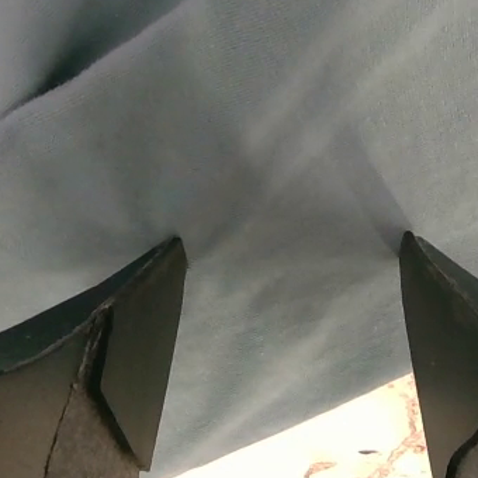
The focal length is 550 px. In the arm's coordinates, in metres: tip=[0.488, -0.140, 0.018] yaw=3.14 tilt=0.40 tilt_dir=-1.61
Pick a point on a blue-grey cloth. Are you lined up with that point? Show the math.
Blue-grey cloth: pixel (281, 55)
Where the gripper would land: (288, 243)
Offset right in the picture ≈ 0.000 m
Offset up in the picture ≈ 0.053 m
Picture right, in the arm's axes = (cos(yaw), sin(yaw)) = (cos(3.14), sin(3.14)) = (-1.000, 0.002)
Picture up, in the arm's axes = (-sin(yaw), cos(yaw)) = (-0.002, -1.000)
Move = offset right * picture right + offset up * picture up = 0.000 * (-1.000, 0.002) + 0.053 * (-0.002, -1.000) = (0.000, -0.053) m
Target = tip + move = (0.488, -0.140) + (0.000, -0.053) = (0.488, -0.193) m
Distance to move = sqrt(0.000^2 + (-0.053)^2) = 0.053 m
Lined up (within 0.02 m)? 0.053 >= 0.02, so no
